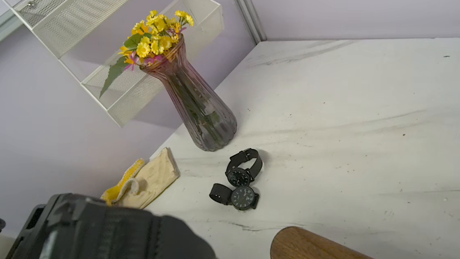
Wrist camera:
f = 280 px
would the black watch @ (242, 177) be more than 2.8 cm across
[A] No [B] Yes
B
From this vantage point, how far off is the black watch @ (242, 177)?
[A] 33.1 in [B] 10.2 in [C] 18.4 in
C
